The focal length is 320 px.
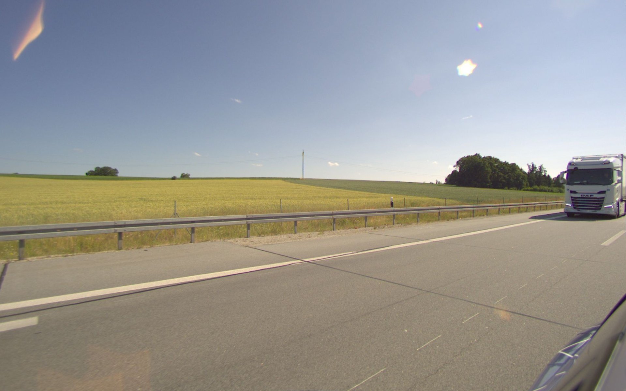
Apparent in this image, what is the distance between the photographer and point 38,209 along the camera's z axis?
2169cm

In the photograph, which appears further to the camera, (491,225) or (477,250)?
(491,225)

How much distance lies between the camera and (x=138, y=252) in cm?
805

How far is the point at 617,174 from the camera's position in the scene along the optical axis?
755 inches

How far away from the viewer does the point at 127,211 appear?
22.6 meters

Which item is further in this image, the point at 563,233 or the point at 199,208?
the point at 199,208

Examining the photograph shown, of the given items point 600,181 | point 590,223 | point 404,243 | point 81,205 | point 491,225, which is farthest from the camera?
point 81,205

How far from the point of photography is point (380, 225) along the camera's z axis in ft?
49.3

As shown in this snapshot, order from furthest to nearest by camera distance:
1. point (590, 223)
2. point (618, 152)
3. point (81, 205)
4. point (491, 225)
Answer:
1. point (81, 205)
2. point (618, 152)
3. point (590, 223)
4. point (491, 225)

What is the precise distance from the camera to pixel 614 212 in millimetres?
19082

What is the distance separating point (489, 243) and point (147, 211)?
21.6m

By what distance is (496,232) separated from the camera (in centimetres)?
1225

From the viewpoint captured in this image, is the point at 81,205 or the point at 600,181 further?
the point at 81,205

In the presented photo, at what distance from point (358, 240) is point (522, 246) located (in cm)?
448

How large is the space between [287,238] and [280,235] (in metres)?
1.48

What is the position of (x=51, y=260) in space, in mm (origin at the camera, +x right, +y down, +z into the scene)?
(-5617, 1452, 7053)

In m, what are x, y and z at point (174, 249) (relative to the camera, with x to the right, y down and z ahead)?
(-3.54, 1.45, 8.50)

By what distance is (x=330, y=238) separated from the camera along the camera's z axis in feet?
34.4

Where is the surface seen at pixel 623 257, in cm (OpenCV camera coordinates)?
(734, 147, 755)

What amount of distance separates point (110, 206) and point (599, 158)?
1305 inches

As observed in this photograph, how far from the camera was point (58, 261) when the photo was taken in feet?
23.2

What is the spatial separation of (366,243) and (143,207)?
21327mm

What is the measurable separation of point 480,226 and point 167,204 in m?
23.8
